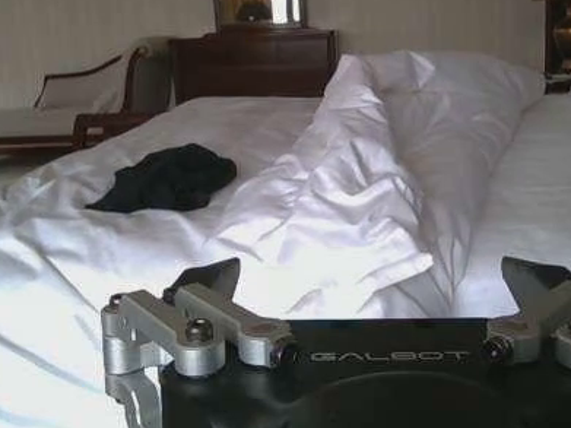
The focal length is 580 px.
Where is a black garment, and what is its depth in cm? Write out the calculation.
Location: (178, 177)
Opposite edges: (102, 197), (235, 166)
Span in the image = √((235 - 102)² + (197 - 166)²) = 137 px
Physical span ≈ 27.8 cm
Distance = focal length × physical span / span in the image = 580 × 27.8 / 137 = 117.7 cm
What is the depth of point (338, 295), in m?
0.672
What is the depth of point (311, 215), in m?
0.700
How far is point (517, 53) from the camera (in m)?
4.317
